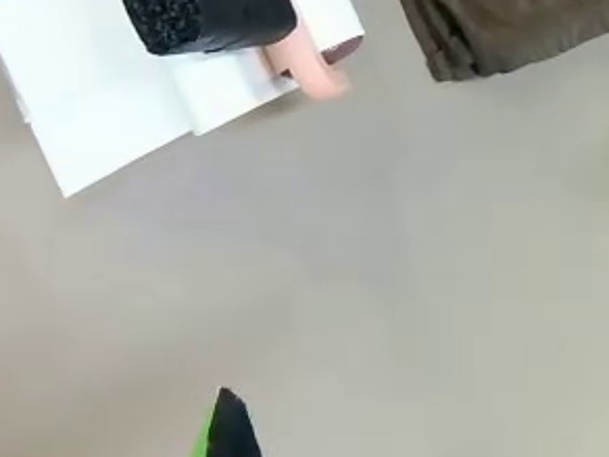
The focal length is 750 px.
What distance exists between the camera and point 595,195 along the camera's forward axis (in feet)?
1.466

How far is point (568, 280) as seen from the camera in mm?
436

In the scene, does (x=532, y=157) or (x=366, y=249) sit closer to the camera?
(x=366, y=249)

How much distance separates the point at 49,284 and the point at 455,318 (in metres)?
0.212

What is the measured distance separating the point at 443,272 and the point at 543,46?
0.472 feet

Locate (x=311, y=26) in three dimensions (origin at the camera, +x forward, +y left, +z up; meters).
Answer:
(0.307, -0.001, 0.084)

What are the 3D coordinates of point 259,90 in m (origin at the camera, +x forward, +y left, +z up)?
(0.270, 0.017, 0.050)

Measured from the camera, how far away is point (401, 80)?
1.285 ft

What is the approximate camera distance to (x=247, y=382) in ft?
1.164

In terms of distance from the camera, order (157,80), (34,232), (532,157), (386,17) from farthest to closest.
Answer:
(532,157), (386,17), (34,232), (157,80)

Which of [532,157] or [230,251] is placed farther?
[532,157]

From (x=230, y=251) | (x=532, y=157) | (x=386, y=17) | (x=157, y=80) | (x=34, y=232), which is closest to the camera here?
(x=157, y=80)

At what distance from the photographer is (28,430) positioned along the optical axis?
313mm

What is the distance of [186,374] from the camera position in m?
0.343

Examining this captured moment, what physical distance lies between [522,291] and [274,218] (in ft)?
0.515

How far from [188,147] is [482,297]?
0.182m

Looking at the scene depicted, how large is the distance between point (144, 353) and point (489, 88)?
23.7 centimetres

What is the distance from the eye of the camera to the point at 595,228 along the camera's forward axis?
1.464ft

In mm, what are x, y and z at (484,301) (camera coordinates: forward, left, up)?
(410, -100, -41)

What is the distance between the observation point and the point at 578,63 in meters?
0.444

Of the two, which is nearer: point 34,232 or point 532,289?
point 34,232

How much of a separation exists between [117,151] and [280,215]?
9.4 centimetres

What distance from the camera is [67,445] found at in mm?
320
